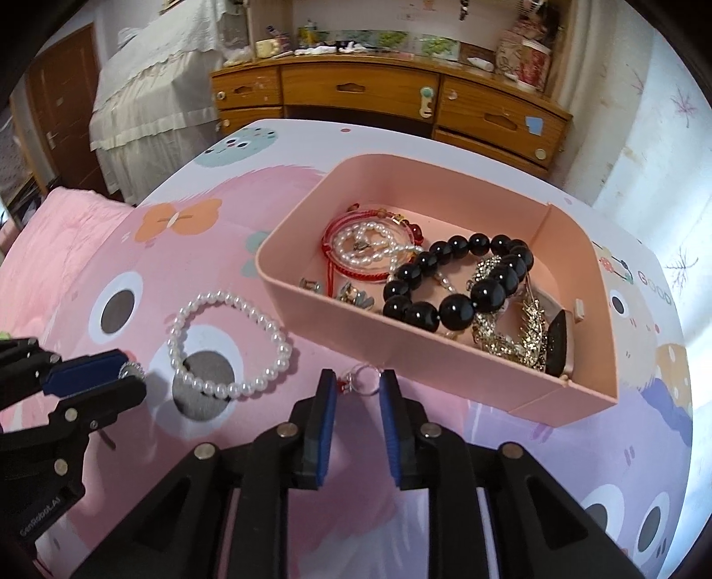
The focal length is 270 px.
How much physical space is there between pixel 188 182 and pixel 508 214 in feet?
1.032

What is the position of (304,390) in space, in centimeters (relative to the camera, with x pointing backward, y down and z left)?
(-12.7, 4.1, 2.6)

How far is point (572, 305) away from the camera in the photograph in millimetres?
132

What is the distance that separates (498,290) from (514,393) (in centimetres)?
4.6

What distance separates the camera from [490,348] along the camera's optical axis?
0.363 ft

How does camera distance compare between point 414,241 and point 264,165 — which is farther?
point 264,165

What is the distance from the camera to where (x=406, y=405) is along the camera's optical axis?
91mm

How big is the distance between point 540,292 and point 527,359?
0.141 feet

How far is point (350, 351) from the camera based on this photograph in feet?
0.427

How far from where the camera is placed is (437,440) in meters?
0.070

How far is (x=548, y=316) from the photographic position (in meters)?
0.138

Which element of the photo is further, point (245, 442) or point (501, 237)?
point (501, 237)

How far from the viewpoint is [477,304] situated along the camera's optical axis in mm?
103

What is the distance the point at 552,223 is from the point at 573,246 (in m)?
0.022

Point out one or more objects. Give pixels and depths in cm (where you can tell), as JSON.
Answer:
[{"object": "red charm", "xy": [360, 385], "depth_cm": 12.9}, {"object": "tray", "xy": [347, 320], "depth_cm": 10.5}, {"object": "wooden dresser", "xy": [387, 100], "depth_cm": 57.8}, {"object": "black bead bracelet", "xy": [463, 276]}, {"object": "pearl bracelet", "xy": [232, 343]}]

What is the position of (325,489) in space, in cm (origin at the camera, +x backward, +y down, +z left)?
(-10.1, 8.1, 1.4)

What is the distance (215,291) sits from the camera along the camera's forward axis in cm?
15.9

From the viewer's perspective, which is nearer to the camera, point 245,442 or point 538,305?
point 245,442
